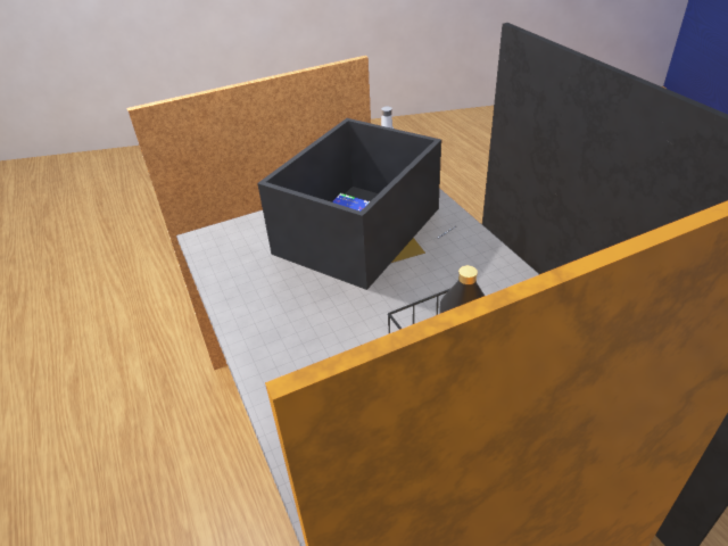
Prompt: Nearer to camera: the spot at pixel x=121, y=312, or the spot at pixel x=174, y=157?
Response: the spot at pixel x=174, y=157

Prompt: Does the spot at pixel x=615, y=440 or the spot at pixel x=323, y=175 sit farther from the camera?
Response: the spot at pixel x=323, y=175

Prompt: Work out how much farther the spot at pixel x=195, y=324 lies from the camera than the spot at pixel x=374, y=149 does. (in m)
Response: about 1.02 metres

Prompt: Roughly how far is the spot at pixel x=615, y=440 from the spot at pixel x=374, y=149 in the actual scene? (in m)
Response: about 1.04 metres

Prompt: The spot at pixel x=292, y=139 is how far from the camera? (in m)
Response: about 1.98 metres

